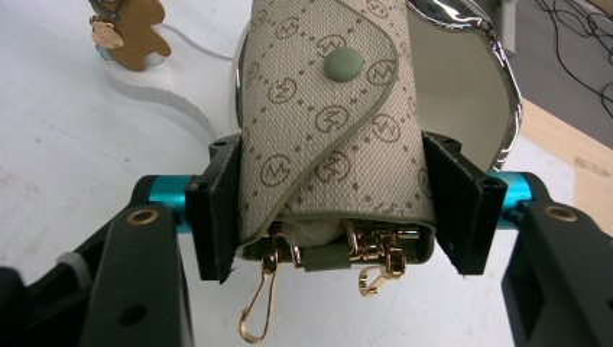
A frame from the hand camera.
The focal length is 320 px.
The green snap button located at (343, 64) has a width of 1.2 centimeters.
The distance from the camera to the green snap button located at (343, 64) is 9.3 centimeters.
